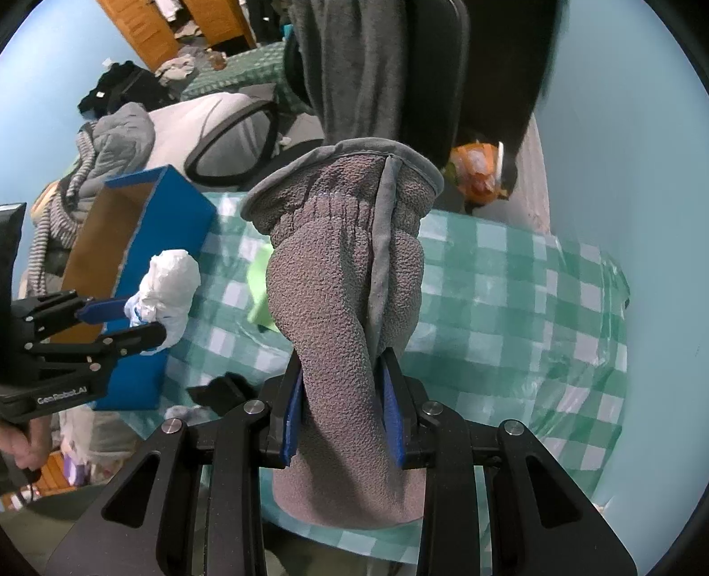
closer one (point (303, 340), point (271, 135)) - Point (303, 340).
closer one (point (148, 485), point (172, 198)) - Point (148, 485).
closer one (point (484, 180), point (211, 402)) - Point (211, 402).
